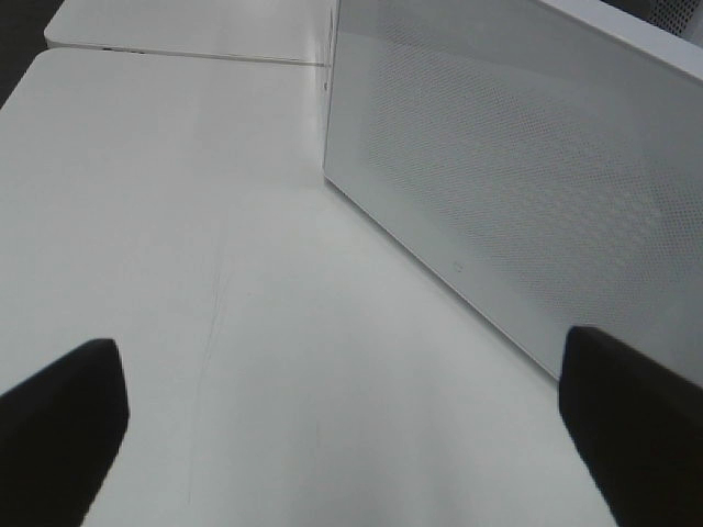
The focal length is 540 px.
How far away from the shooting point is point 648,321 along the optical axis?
32.5cm

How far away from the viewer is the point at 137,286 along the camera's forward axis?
440 millimetres

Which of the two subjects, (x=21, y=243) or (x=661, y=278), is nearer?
(x=661, y=278)

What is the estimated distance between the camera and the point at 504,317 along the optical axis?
0.427 m

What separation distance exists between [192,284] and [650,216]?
1.087 feet

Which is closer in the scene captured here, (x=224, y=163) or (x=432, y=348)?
(x=432, y=348)

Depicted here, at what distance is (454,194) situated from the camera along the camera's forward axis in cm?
41.0

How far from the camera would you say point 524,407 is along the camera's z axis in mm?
397

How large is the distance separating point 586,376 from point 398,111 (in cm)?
33.1

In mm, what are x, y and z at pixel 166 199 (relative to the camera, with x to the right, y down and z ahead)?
(-172, -38, 512)

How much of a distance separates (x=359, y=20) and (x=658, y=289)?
10.74 inches

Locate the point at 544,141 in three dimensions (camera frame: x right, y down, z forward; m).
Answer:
(0.117, -0.059, 0.328)

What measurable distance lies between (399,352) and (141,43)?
21.12 inches

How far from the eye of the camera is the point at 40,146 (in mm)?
547

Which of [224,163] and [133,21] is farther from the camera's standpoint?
[133,21]

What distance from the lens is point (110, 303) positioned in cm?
42.6

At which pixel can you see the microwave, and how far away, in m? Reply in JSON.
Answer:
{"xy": [516, 164], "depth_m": 0.352}

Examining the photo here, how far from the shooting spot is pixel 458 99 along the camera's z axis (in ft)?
1.200
